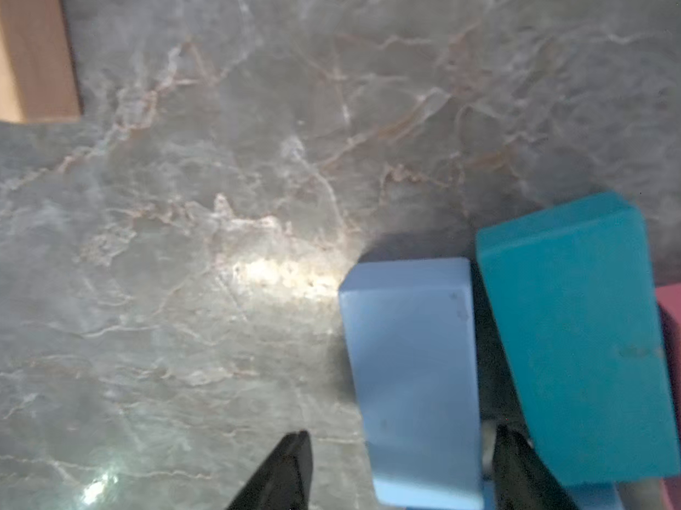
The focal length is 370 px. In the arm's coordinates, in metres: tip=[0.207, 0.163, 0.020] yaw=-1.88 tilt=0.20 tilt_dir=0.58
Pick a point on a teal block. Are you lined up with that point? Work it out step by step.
Teal block: at (565, 269)
Where the gripper would land: (398, 460)
Offset right in the image ≈ 0.032 m
Offset up in the image ≈ 0.053 m
Image right, in the arm's axes = (cos(yaw), sin(yaw)) = (cos(-1.88), sin(-1.88)) = (-0.304, -0.953)
Image up, in the arm's axes = (-sin(yaw), cos(yaw)) = (0.953, -0.304)
Move = offset right × image right + offset up × image up = 0.032 × (-0.304, -0.953) + 0.053 × (0.953, -0.304) = (0.041, -0.047) m
New position = tip + move = (0.207, 0.163) + (0.041, -0.047) = (0.248, 0.116) m
Distance to move = √(0.041² + (-0.047)²) = 0.062 m
Lined up (within 0.02 m)? 0.062 ≥ 0.02, so no
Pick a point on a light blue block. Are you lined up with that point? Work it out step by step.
Light blue block: at (404, 301)
Where the gripper would land: (398, 460)
Offset right in the image ≈ 0.002 m
Offset up in the image ≈ 0.044 m
Image right, in the arm's axes = (cos(yaw), sin(yaw)) = (cos(-1.88), sin(-1.88)) = (-0.304, -0.953)
Image up, in the arm's axes = (-sin(yaw), cos(yaw)) = (0.953, -0.304)
Move = offset right × image right + offset up × image up = 0.002 × (-0.304, -0.953) + 0.044 × (0.953, -0.304) = (0.041, -0.015) m
New position = tip + move = (0.207, 0.163) + (0.041, -0.015) = (0.248, 0.148) m
Distance to move = √(0.041² + (-0.015)²) = 0.044 m
Lined up (within 0.02 m)? 0.044 ≥ 0.02, so no
